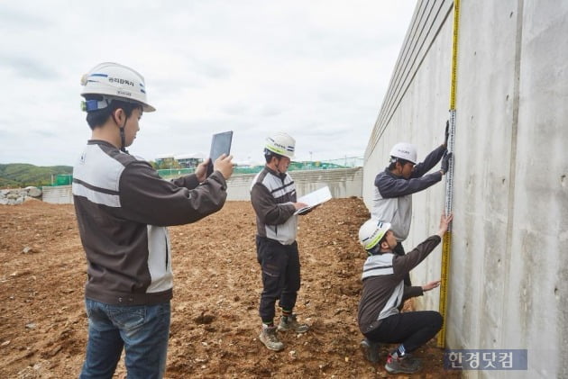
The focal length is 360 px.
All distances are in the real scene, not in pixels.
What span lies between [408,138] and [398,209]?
2193 mm

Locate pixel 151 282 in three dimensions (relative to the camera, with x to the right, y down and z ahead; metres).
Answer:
(-0.71, 0.50, 1.96)

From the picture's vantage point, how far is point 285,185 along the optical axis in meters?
3.97

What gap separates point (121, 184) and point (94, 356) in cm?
105

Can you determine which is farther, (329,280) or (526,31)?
(329,280)

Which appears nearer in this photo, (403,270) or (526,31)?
(526,31)

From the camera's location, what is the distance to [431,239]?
3.10 metres

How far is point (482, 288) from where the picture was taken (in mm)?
2504

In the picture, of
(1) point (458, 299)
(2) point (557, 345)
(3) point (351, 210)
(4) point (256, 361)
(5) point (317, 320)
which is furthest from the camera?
(3) point (351, 210)

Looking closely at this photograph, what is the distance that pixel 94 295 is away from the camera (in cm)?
199

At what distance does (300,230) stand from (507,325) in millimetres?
8517

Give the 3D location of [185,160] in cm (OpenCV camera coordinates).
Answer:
(-1067, -312, 3916)

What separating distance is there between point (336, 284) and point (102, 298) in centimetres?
435

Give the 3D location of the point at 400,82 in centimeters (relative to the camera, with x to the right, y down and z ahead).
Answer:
(215, -197, 666)

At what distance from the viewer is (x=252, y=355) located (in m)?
3.76

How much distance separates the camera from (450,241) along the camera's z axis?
3.28m

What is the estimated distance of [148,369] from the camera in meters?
1.98

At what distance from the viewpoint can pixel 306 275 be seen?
6.38 meters

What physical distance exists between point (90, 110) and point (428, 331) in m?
3.07

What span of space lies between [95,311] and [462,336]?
8.89ft

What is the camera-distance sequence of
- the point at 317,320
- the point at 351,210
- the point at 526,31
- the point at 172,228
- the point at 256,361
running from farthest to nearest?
the point at 351,210
the point at 172,228
the point at 317,320
the point at 256,361
the point at 526,31

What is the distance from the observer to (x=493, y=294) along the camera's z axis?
233 cm

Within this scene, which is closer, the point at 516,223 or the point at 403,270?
the point at 516,223
